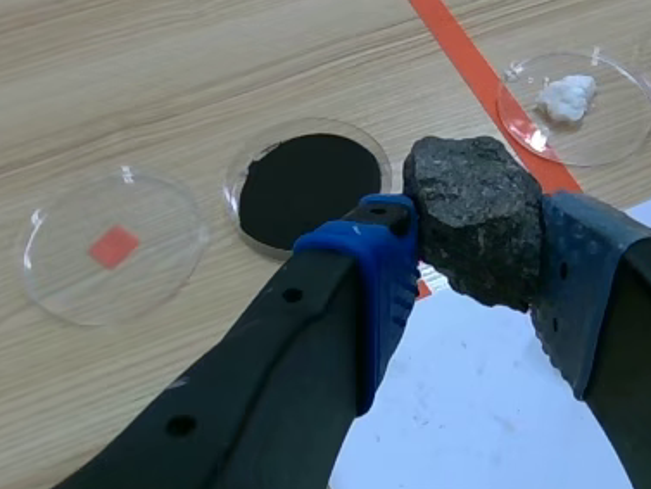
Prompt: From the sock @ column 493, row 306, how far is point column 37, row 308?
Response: I can't find the sock in this picture.

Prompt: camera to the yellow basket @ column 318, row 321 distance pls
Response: This image doesn't seem to have a yellow basket in it.

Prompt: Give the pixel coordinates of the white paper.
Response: column 549, row 463

